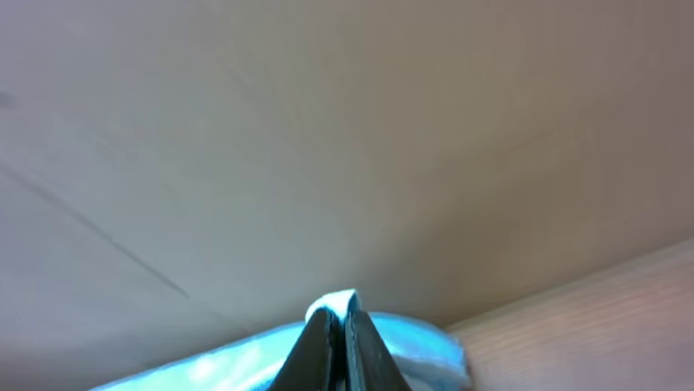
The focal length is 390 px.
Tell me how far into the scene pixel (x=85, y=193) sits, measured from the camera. About 33.0 centimetres.
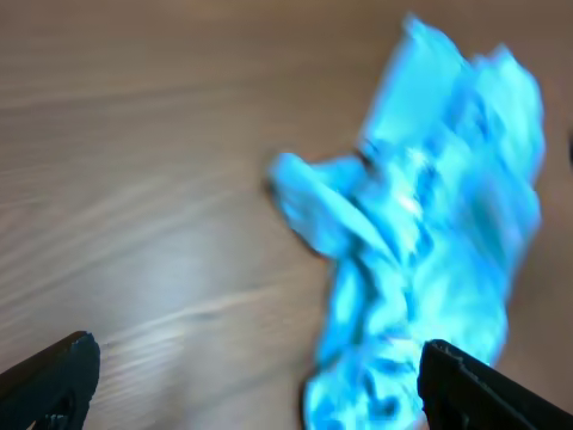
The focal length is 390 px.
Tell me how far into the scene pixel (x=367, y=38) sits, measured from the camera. About 51.7 centimetres.
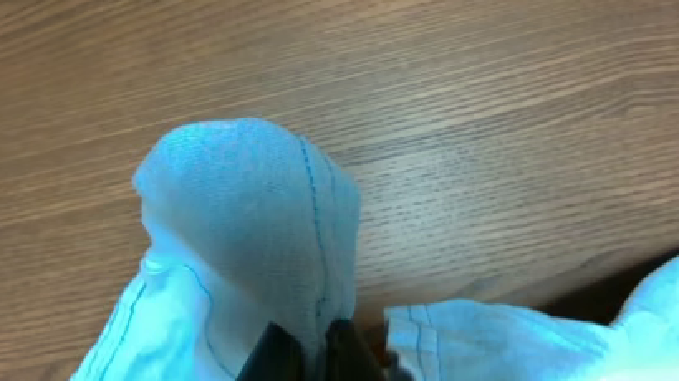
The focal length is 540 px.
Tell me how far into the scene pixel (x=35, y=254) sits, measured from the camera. About 33.4 centimetres.
